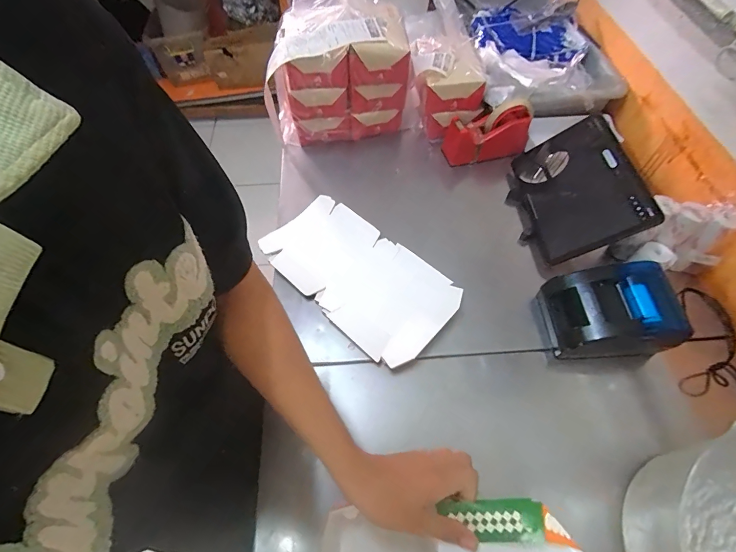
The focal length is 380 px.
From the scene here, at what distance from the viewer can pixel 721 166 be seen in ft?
1.854

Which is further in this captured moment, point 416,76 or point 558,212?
point 416,76

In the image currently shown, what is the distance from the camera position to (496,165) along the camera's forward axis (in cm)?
77.0

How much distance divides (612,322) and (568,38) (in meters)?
0.662

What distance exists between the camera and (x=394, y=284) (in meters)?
0.603

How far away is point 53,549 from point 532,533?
1.276 feet

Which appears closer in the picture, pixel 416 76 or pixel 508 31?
pixel 416 76

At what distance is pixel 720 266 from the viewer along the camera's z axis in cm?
58.3

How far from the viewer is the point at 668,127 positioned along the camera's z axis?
0.650 m

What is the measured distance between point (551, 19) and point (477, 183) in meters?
0.421

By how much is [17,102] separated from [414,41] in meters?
0.750

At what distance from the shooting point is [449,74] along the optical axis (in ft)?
2.386

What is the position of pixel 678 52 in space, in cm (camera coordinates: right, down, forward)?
(51.2, -37.1, 64.1)

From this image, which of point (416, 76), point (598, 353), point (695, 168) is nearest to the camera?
point (598, 353)

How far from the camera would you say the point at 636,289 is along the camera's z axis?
0.528 metres

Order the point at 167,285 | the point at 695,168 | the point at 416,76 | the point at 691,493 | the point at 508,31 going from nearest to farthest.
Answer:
the point at 167,285 → the point at 691,493 → the point at 695,168 → the point at 416,76 → the point at 508,31

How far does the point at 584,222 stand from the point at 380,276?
0.340 meters

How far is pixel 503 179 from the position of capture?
766 mm

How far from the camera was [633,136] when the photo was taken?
0.746m

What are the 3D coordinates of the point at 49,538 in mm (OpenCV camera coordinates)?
(-188, 154, 217)

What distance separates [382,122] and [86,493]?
0.760 meters

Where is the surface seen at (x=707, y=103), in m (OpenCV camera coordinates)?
(0.531, -0.271, 0.608)
